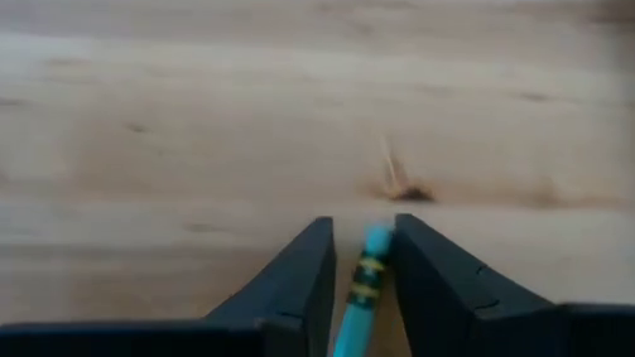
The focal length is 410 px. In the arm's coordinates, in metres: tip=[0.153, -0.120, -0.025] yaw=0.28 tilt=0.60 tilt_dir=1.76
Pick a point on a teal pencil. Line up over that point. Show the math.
Teal pencil: pixel (360, 293)
Spot straight below the gripper: (359, 233)
Offset right in the image ≈ 0.000 m
Offset up in the image ≈ -0.016 m
Image right, in the arm's axes = (cos(yaw), sin(yaw)) = (cos(0.28), sin(0.28)) = (0.961, 0.276)
Image up, in the arm's axes = (-sin(yaw), cos(yaw)) = (-0.276, 0.961)
Move = offset right * image right + offset up * image up = 0.000 * (0.961, 0.276) + (-0.016) * (-0.276, 0.961) = (0.004, -0.015) m
Target = tip + move = (0.153, -0.120) + (0.004, -0.015) = (0.157, -0.135) m
Length of the move = sqrt(0.004^2 + (-0.015)^2) = 0.016 m
Lined up already (within 0.02 m)? 0.016 < 0.02, so yes
